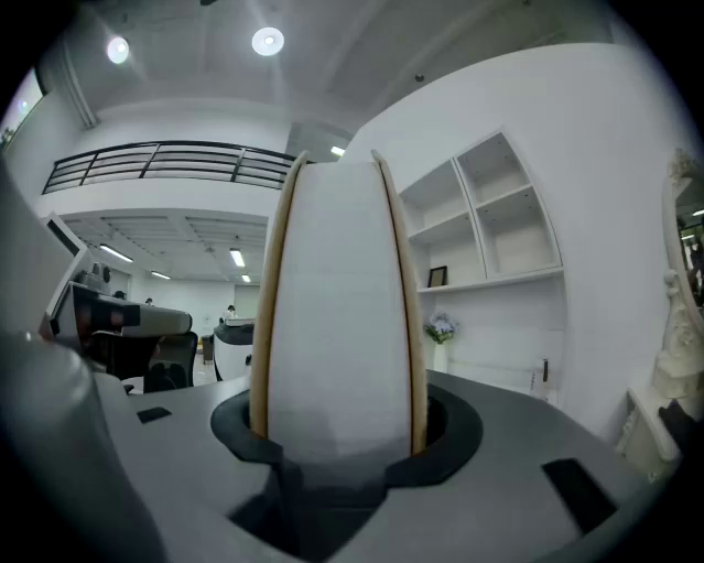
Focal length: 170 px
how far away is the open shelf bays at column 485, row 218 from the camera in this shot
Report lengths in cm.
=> Roughly 64.3cm.
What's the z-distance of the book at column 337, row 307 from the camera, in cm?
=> Looks like 6.4cm.
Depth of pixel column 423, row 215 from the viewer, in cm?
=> It's roughly 107.8cm from the lens.
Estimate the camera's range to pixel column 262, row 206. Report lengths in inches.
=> Looks like 74.7in.
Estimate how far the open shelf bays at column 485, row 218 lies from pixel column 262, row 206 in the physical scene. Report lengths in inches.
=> Just about 89.9in.
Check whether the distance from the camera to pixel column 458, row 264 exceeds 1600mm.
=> No.
